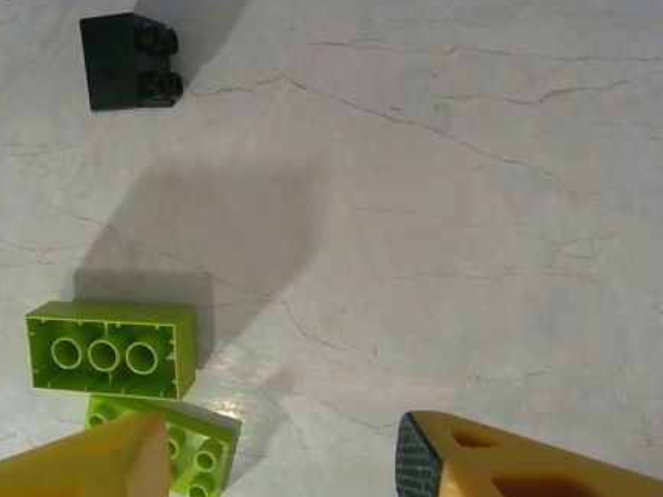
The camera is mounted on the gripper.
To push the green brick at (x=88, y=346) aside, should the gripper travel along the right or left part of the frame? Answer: left
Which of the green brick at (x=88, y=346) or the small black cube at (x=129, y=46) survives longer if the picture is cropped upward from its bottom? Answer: the small black cube
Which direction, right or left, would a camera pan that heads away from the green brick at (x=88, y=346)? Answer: right
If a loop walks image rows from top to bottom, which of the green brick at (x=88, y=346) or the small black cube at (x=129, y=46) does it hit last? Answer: the green brick
